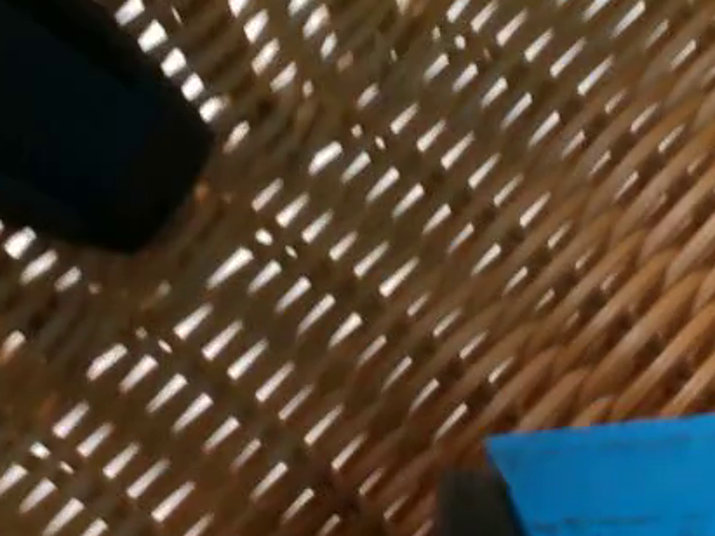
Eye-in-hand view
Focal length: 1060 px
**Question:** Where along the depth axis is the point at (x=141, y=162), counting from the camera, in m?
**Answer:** 0.138 meters

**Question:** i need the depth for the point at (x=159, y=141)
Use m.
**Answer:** 0.140 meters

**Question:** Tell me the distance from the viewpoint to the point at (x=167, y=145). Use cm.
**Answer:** 14.1 centimeters

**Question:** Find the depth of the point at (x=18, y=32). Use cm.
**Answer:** 11.6 centimeters

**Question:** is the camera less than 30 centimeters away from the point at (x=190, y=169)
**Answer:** Yes

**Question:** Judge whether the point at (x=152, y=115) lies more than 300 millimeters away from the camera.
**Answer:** No

